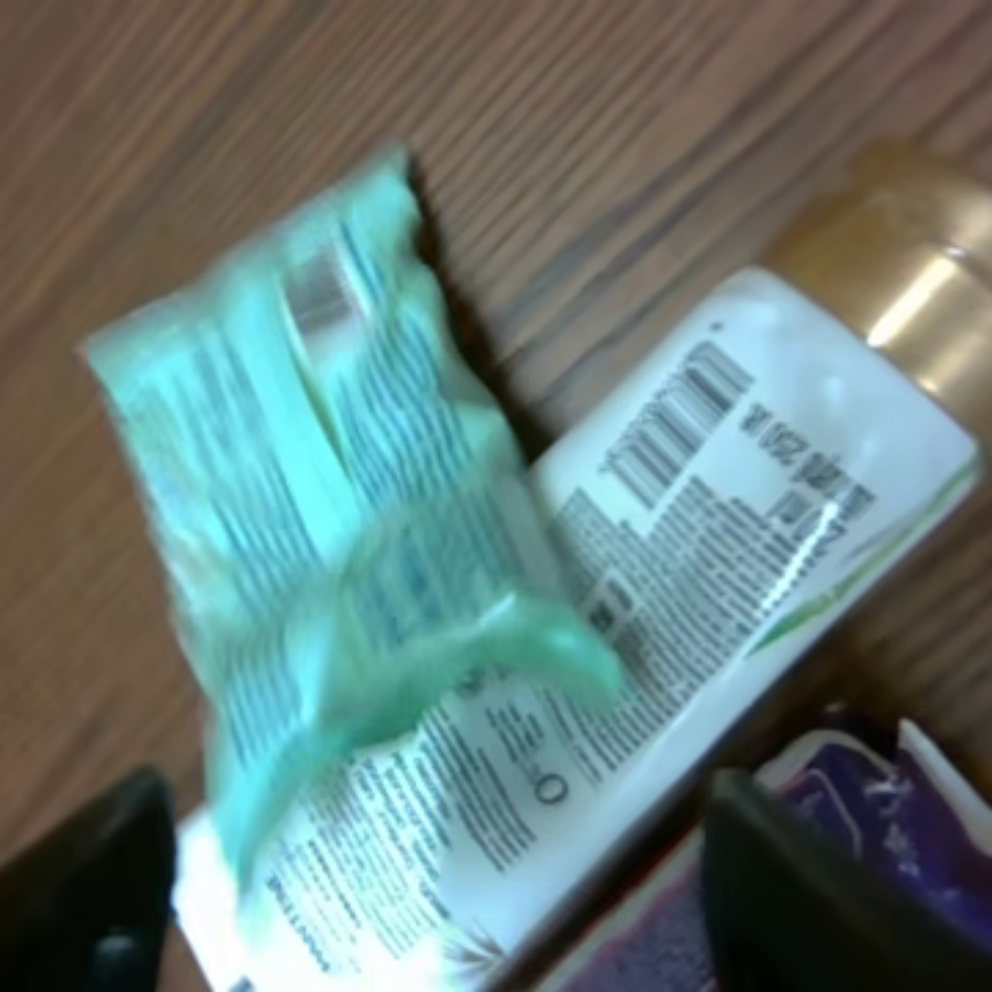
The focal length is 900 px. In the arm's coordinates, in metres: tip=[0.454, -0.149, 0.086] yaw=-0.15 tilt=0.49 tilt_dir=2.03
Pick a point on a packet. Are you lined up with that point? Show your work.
Packet: pixel (326, 464)
Spot straight below the gripper: (532, 691)
Error right in the picture ≈ -0.042 m
Error up in the picture ≈ 0.037 m
Picture right, in the arm's axes = (cos(yaw), sin(yaw)) = (cos(-0.15), sin(-0.15)) = (0.989, -0.149)
Picture up, in the arm's axes = (-sin(yaw), cos(yaw)) = (0.149, 0.989)
Move = error right · picture right + error up · picture up = -0.042 · (0.989, -0.149) + 0.037 · (0.149, 0.989) = (-0.036, 0.043) m
Target = tip + move = (0.454, -0.149) + (-0.036, 0.043) = (0.418, -0.106) m
Distance to move = √((-0.036)² + 0.043²) = 0.056 m
Lined up (within 0.02 m)? 0.056 ≥ 0.02, so no
